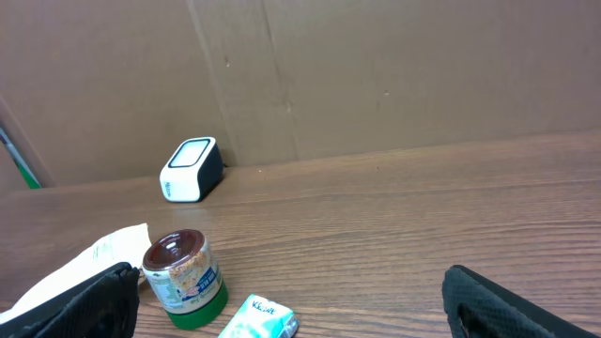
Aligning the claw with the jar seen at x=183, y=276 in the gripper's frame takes 11.1 cm left and 14.5 cm down.
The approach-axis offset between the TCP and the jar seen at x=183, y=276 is 14.9 cm.
